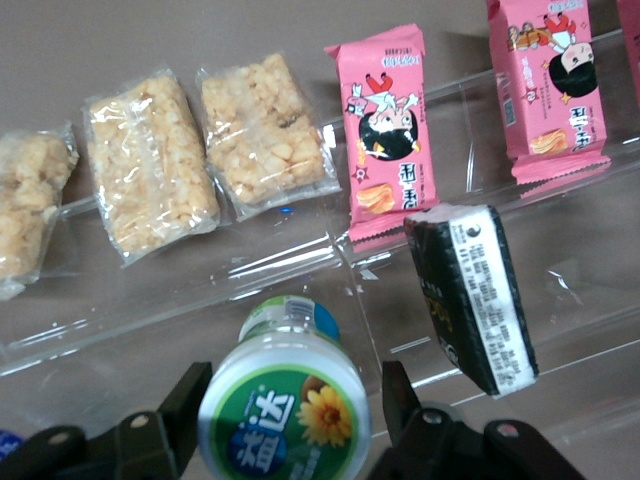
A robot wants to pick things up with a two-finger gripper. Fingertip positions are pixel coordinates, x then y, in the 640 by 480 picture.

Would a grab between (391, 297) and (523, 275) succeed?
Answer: Yes

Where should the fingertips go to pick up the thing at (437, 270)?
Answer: [[385, 313], [530, 263]]

